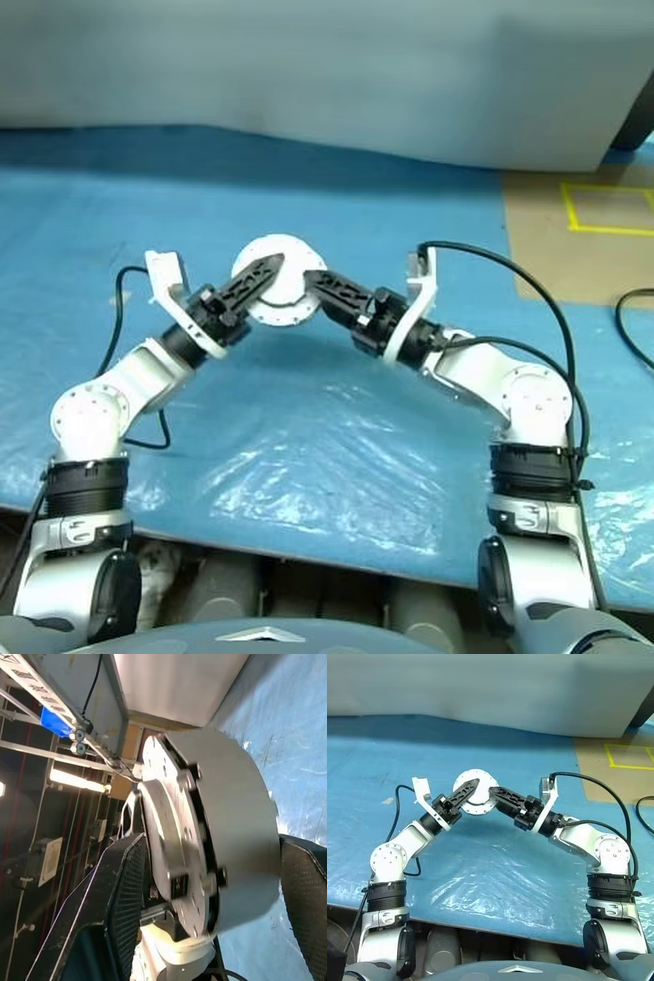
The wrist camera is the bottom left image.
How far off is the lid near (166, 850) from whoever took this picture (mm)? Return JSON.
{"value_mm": 101}

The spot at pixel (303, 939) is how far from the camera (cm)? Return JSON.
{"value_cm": 8}

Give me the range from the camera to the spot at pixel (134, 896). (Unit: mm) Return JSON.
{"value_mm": 78}

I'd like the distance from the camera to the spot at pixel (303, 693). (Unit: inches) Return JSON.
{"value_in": 14}

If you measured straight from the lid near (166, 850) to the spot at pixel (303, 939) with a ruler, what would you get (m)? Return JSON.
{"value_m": 0.05}

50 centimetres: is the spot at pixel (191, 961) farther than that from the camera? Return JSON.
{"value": false}

